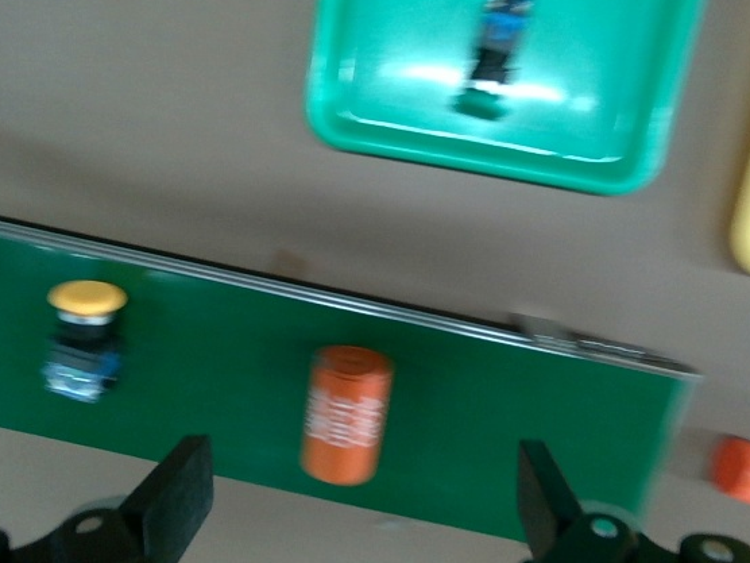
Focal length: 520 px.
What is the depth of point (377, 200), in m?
0.405
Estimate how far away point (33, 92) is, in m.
0.404
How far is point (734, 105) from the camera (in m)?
0.373
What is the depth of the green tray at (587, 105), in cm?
35.8
